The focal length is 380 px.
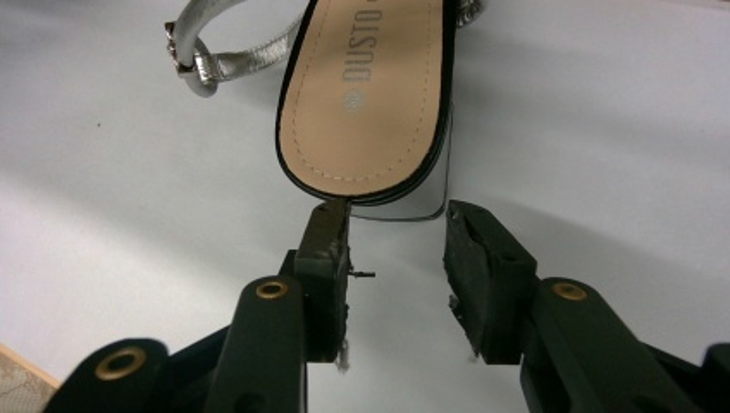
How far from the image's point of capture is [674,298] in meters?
0.129

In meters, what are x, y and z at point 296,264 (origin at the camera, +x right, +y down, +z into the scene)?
(-0.013, 0.011, 0.074)

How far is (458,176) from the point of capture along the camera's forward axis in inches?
6.02

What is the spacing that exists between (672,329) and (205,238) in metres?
0.185

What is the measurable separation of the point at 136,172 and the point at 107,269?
49 mm

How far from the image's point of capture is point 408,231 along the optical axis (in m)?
0.153

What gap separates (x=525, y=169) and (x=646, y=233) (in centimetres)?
4.7

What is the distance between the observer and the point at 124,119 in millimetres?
195

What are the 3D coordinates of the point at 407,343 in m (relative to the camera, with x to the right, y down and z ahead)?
(0.016, 0.053, 0.144)

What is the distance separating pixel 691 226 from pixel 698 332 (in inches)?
1.43

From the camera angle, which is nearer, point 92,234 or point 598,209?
point 598,209

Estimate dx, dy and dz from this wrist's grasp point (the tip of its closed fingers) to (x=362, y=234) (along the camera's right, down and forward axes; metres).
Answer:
(-0.010, 0.005, 0.044)

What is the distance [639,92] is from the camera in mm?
145

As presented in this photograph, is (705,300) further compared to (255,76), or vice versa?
(255,76)

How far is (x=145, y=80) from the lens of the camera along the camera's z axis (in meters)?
0.198

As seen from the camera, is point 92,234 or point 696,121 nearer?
point 696,121

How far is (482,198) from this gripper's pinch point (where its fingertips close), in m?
0.054

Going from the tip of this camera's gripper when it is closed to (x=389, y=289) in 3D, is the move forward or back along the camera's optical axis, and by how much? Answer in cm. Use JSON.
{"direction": "forward", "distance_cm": 3.7}

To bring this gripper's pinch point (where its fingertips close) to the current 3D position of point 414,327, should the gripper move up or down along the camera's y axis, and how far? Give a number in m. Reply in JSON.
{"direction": "down", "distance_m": 0.041}

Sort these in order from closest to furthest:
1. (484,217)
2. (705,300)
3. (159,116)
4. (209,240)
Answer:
1. (484,217)
2. (705,300)
3. (209,240)
4. (159,116)

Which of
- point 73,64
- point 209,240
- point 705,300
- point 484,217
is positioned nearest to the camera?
point 484,217

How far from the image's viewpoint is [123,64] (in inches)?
8.01

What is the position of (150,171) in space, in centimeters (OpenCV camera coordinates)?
(-10.6, -1.7, 18.5)

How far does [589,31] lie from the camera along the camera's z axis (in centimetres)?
15.4

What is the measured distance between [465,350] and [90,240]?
0.600 ft

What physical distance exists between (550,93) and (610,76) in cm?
2.3

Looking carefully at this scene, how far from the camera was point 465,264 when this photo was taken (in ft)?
0.292
